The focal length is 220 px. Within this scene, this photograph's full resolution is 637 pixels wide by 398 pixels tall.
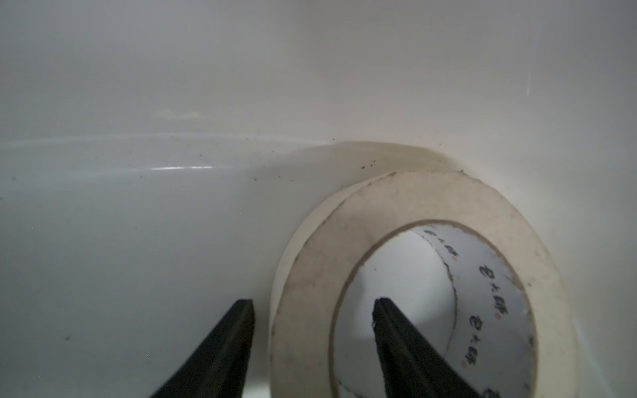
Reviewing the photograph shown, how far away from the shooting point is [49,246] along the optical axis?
0.089m

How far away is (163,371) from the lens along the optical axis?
0.091 metres

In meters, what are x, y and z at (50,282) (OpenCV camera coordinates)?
(-0.103, 0.036, 0.088)

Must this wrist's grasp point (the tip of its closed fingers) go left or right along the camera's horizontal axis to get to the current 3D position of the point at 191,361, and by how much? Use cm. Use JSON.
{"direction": "left", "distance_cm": 3.4}

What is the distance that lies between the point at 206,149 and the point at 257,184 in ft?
0.088

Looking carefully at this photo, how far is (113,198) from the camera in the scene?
0.094 m

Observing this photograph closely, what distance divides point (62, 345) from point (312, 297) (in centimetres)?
10.1

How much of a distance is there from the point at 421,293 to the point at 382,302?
4.2 cm

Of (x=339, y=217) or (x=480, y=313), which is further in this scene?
(x=480, y=313)

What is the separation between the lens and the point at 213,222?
101mm

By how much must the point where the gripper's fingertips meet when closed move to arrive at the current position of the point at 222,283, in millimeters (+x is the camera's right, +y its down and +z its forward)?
(-41, -10, 3)

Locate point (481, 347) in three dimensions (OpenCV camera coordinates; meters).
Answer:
(0.076, 0.068, 0.101)

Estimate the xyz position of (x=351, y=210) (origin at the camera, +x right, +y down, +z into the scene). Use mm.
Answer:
(13, 8, 78)

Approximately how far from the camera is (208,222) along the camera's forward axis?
3.96 inches

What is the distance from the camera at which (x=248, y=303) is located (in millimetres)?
88

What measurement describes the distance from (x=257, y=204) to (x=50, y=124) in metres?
0.087

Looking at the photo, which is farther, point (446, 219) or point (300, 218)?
point (300, 218)

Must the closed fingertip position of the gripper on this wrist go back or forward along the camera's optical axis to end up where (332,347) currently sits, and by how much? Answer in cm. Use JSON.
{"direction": "back", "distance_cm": 2.6}

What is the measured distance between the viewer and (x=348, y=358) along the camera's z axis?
0.343 feet

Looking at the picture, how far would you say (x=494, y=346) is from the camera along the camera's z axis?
0.316 feet

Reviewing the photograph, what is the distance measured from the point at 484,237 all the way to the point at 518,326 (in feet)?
0.121

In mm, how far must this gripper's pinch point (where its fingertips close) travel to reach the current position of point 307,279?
33

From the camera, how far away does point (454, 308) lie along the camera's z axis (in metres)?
0.118

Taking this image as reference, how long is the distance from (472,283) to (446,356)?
1.50 inches
